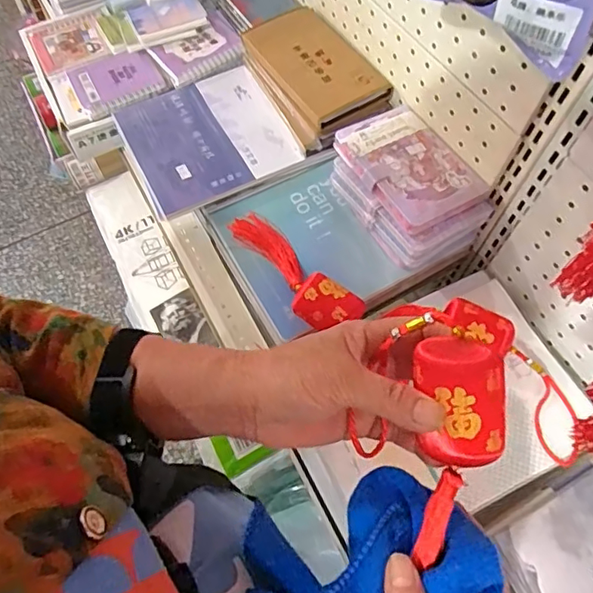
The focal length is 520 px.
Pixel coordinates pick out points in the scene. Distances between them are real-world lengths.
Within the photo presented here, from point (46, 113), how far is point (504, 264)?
0.805 metres

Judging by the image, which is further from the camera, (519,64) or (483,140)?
(483,140)

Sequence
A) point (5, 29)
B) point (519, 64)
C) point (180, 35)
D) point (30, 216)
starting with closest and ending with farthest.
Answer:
point (519, 64)
point (180, 35)
point (30, 216)
point (5, 29)

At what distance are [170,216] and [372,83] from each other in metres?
0.280

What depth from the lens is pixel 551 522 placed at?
0.500 m

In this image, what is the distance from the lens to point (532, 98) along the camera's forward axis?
17.24 inches

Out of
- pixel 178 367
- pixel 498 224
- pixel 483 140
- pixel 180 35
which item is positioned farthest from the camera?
pixel 180 35

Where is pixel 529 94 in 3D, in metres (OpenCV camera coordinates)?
(0.199, -0.175, 0.438)

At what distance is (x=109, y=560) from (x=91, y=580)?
0.011 m

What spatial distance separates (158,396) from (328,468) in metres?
0.278

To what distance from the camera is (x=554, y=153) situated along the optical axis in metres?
0.449

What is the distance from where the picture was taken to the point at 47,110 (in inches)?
35.00

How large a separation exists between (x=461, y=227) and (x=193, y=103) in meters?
0.366

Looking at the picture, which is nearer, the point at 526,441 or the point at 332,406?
the point at 332,406

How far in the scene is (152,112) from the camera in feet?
2.097

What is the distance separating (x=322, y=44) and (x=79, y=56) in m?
0.365

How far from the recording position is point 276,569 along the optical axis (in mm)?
346

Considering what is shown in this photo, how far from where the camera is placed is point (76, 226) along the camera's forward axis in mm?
1499

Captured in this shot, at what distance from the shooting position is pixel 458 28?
1.501ft

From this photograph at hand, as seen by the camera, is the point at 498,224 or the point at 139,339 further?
the point at 498,224

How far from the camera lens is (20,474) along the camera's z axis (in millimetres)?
234

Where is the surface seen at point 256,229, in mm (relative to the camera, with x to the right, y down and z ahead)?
(-46, -79, 590)

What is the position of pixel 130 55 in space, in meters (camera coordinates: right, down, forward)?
(-0.225, -0.326, 0.658)
